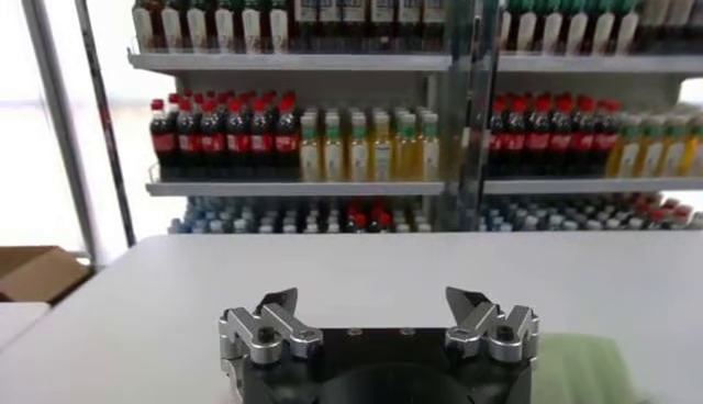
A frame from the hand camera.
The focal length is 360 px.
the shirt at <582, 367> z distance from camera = 0.320 m
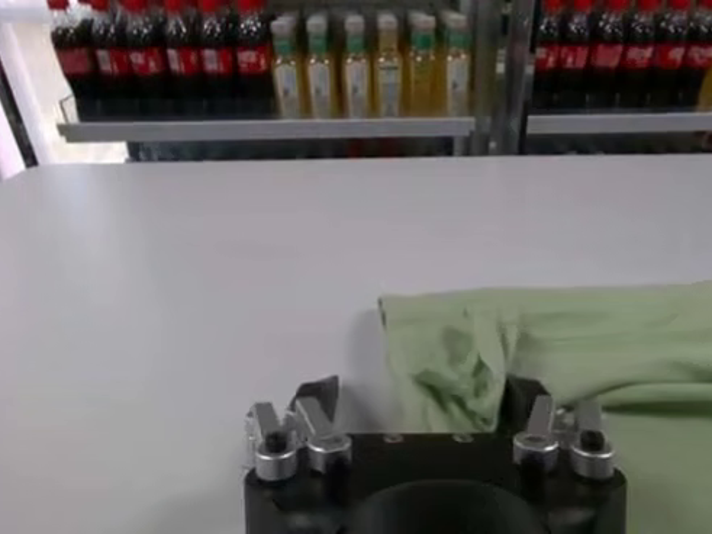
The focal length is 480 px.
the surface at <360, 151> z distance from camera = 1.228 m
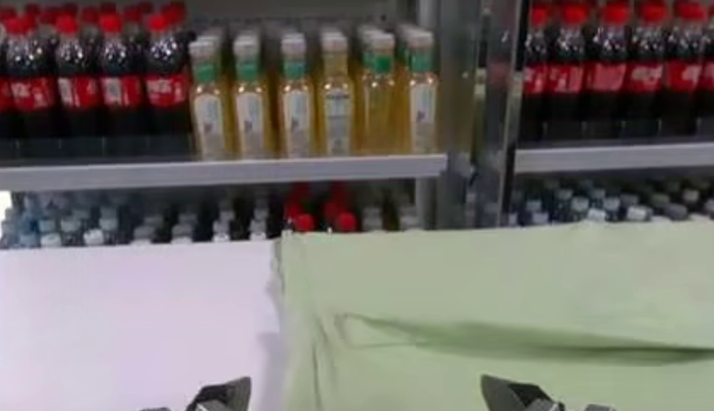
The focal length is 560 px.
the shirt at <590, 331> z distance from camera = 0.340 m
